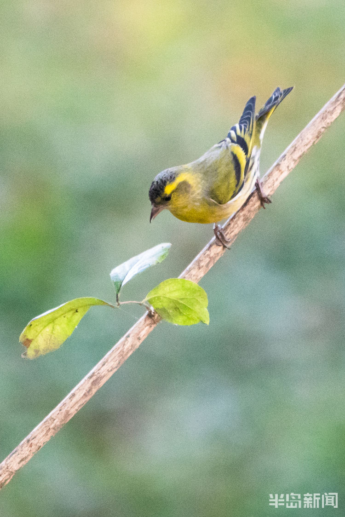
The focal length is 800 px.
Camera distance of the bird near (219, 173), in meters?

Approximately 0.494 m.

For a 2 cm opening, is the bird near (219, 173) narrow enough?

No.

